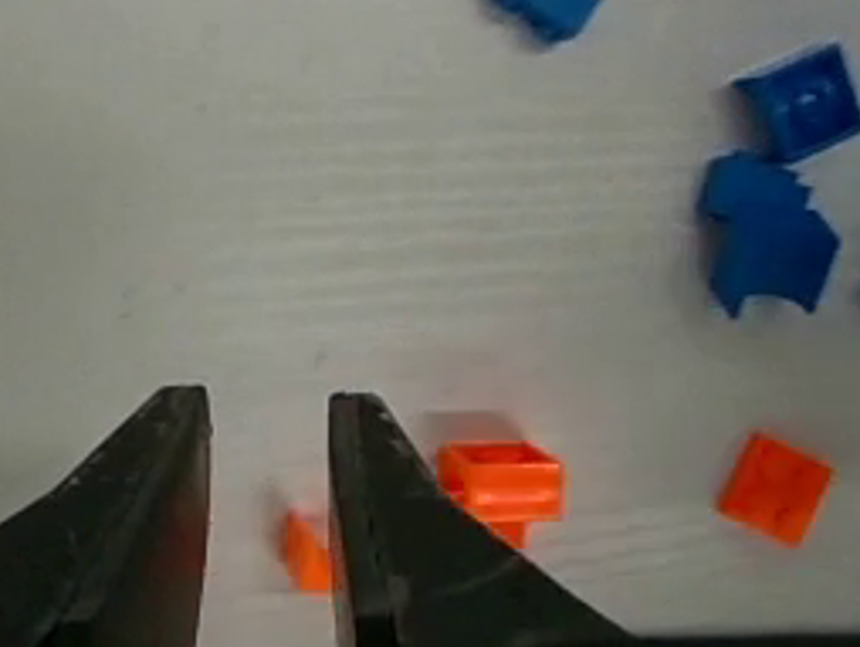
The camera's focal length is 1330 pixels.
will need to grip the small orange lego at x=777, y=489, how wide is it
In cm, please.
1.7 centimeters

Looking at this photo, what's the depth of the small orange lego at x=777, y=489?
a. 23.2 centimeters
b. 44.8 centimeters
a

